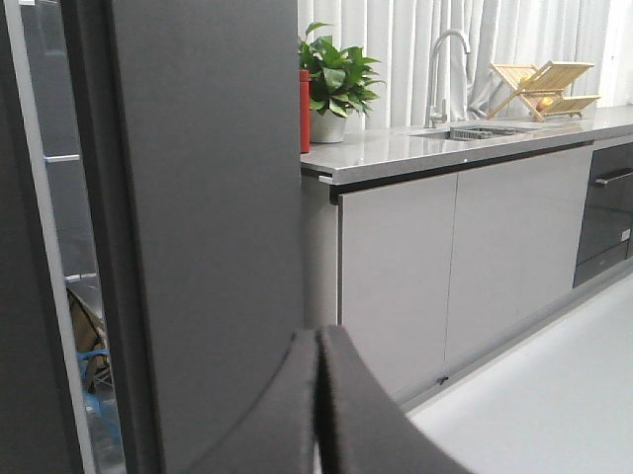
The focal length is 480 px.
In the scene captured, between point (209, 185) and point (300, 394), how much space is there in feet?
2.278

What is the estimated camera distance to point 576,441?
1.470 metres

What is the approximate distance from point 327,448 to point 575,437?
1.710 meters

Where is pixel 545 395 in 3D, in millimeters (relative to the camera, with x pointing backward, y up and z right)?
(-1687, -583, 777)

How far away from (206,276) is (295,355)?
70.4 cm

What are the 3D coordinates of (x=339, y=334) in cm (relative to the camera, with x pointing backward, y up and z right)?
(-10.8, -2.4, 0.4)

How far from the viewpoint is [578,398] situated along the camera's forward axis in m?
1.666

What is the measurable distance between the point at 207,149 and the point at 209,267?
18.7cm

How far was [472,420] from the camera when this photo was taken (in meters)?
1.563

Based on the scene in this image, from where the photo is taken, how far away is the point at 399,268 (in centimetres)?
122.6

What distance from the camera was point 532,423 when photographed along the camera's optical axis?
61.13 inches

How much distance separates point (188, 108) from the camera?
2.305 feet

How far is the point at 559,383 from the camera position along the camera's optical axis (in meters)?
1.746

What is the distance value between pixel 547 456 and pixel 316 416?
1.620 m

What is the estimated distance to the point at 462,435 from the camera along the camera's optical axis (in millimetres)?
1498

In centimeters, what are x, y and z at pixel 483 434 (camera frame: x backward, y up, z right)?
(-150.5, -64.3, 50.2)

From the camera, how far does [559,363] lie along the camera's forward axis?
1857 millimetres
